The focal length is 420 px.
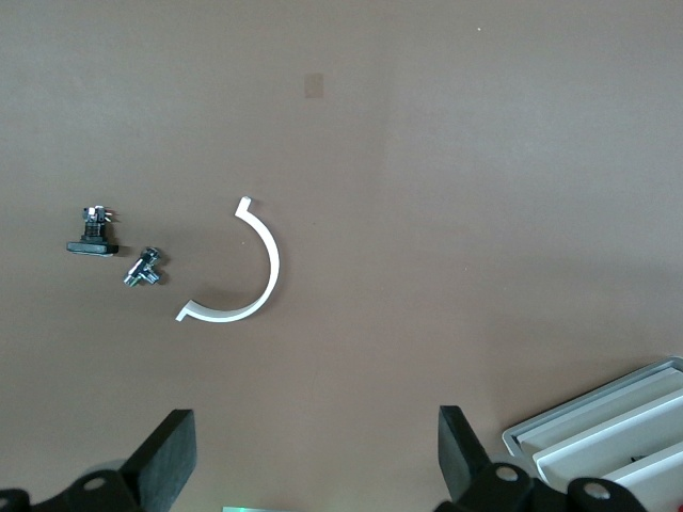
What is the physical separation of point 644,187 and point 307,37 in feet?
1.579

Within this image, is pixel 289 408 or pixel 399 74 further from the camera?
pixel 289 408

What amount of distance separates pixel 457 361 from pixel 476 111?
1.135 feet

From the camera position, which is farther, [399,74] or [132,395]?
[132,395]

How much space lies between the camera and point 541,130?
20.95 inches

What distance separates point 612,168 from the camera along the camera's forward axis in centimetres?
54.3

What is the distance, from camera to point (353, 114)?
1.730ft

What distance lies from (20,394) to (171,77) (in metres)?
0.511

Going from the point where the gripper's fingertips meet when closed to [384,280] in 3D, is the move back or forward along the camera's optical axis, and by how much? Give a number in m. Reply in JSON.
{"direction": "forward", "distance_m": 0.411}

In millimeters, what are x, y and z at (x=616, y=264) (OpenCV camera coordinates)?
(378, 5, 571)

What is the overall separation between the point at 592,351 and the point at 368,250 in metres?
0.363

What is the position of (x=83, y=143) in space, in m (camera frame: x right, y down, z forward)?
(-0.339, -0.152, 0.533)

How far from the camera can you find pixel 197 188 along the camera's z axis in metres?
0.546

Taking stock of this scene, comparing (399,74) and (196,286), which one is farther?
(196,286)

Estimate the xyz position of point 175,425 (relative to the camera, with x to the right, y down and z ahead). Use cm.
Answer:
(-5.6, 5.4, 13.5)

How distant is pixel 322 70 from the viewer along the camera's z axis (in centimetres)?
51.5

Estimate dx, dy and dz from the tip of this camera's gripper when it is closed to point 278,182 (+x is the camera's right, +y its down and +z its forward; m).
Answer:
(-0.078, -0.165, 0.381)

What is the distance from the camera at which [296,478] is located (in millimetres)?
644

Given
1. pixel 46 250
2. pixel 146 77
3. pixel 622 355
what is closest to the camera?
pixel 146 77

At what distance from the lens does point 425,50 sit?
0.510 m

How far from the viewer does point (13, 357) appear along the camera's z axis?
596mm

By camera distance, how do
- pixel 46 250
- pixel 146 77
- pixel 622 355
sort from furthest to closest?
pixel 622 355
pixel 46 250
pixel 146 77

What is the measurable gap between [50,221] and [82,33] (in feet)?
0.799

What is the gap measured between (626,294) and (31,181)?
83.0 centimetres

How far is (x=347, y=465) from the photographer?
64.0 cm

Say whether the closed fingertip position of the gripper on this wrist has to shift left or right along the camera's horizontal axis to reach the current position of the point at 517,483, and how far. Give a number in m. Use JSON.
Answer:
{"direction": "right", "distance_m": 0.052}

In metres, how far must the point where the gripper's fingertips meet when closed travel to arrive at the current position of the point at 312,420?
0.494
